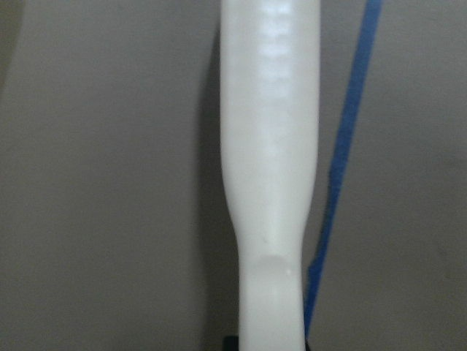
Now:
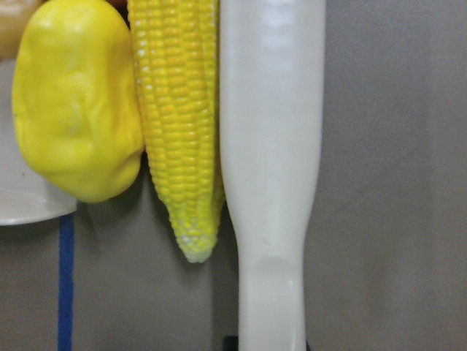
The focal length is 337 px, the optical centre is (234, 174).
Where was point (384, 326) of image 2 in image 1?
[12, 252]
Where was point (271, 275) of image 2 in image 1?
moved
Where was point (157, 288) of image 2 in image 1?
out of view
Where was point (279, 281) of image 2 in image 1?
moved
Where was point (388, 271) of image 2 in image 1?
[19, 213]
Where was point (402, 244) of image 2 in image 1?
[29, 195]
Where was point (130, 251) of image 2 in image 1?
out of view
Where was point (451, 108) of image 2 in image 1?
[69, 104]
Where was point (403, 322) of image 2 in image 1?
[24, 251]
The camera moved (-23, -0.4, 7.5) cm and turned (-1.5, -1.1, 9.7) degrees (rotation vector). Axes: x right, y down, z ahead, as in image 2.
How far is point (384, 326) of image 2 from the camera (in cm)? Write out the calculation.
Same point in image 1: (12, 252)
Lens distortion: small
Without the rotation = (12, 252) rotated by (1.5, 1.1, -9.7) degrees = (38, 277)
Parallax in x = 38 - 384 = -346 px
Pixels from centre = 38 - 234 = -196 px
Depth = (focal length * move right - pixels from centre * move ahead) / parallax = (337 * (-23) - (-196) * 7.5) / (-346) = (-7751 - (-1470)) / (-346) = -6281 / (-346) = 18.2 cm
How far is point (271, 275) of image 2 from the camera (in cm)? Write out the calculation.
Same point in image 1: it moved, so can't triangulate
Depth by eye: about 12.0 cm
